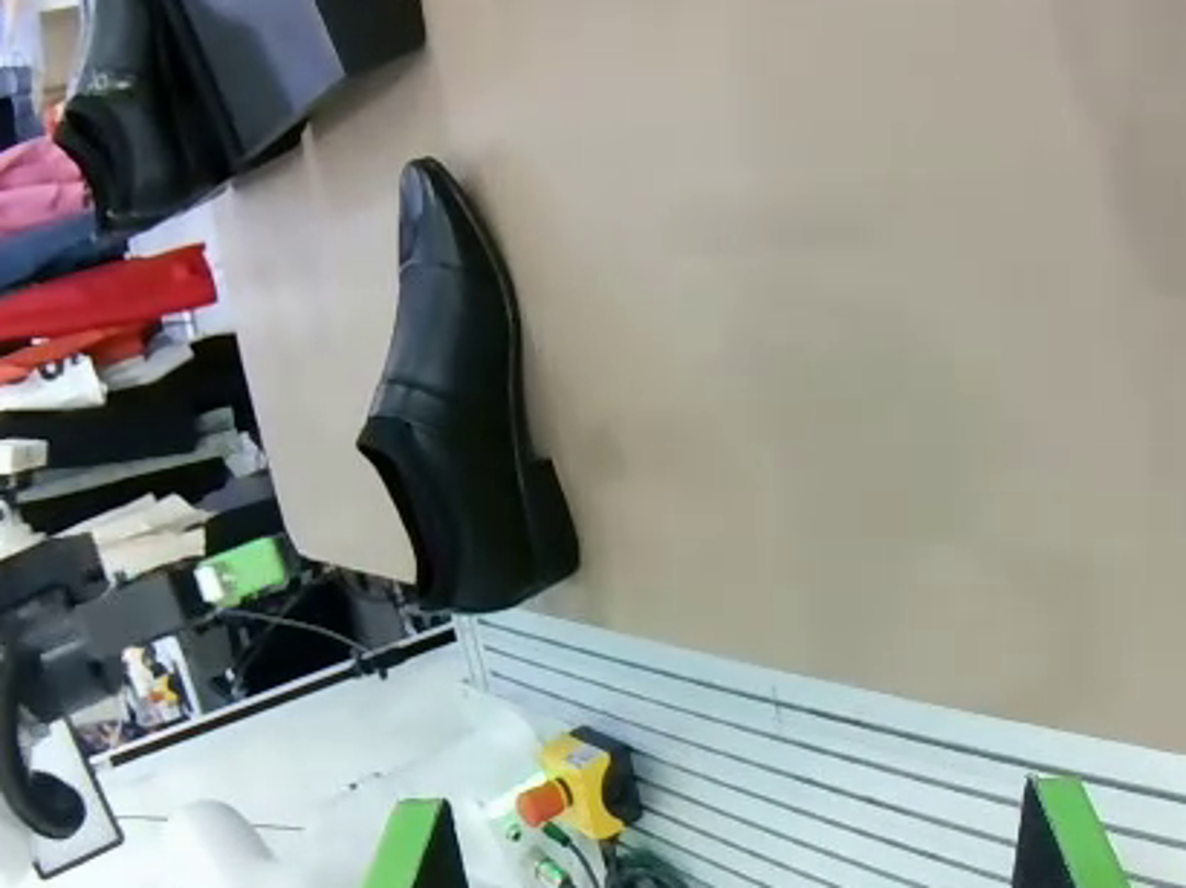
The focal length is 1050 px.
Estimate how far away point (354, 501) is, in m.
0.897
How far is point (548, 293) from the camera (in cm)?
57.5
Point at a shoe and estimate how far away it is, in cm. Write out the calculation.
Position in the image: (481, 507)
Opposite edges: (370, 408), (519, 370)
Span in the image = √((519 − 370)² + (408 − 370)²) = 154 px
Actual span ≈ 9.0 cm
Depth = focal length × actual span ÷ span in the image = 1050 × 9.0 ÷ 154 = 61.4 cm
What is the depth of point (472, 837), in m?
0.996
